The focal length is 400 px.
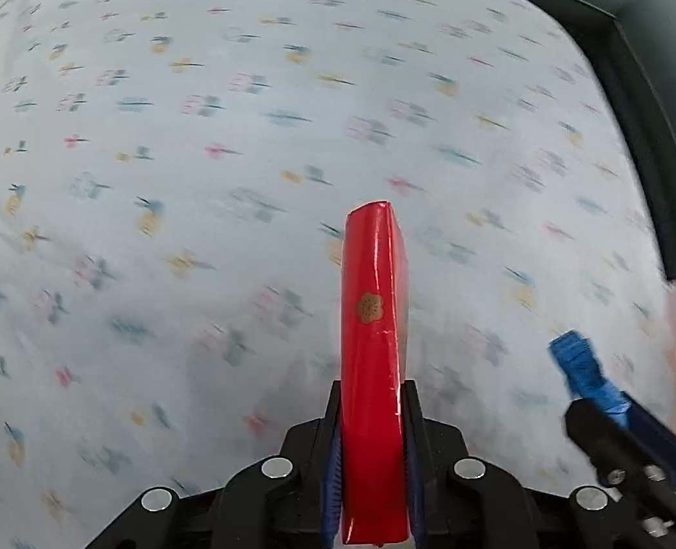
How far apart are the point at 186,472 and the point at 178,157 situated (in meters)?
0.153

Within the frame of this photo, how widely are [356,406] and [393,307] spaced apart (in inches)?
1.03

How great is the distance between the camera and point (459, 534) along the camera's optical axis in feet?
0.196

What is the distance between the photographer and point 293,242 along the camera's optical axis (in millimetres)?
185

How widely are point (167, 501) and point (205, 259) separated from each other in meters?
0.127

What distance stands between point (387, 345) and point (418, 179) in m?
0.131

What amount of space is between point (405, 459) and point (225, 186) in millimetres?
153

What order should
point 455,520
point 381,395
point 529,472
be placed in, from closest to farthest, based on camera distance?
1. point 455,520
2. point 381,395
3. point 529,472

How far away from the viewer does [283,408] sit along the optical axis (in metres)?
0.161

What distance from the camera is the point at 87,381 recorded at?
15.2cm

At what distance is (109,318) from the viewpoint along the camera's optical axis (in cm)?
16.3

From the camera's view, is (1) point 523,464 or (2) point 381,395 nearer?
(2) point 381,395

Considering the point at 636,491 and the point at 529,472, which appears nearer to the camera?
the point at 636,491

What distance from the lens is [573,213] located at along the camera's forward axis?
212 millimetres

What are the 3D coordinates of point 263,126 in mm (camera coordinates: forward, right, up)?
(205, -42, 80)

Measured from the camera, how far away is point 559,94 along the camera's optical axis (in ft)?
0.813

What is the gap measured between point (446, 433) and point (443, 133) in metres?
0.180

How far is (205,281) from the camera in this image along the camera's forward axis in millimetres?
175

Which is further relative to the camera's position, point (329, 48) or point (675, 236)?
point (675, 236)

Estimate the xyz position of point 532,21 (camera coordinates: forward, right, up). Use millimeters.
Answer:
(283, 173, 238)

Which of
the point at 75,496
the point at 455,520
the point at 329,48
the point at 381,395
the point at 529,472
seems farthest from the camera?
the point at 329,48

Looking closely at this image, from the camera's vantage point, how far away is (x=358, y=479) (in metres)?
0.087

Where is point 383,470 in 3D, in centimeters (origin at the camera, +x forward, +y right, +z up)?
(8.7, 1.0, -4.7)
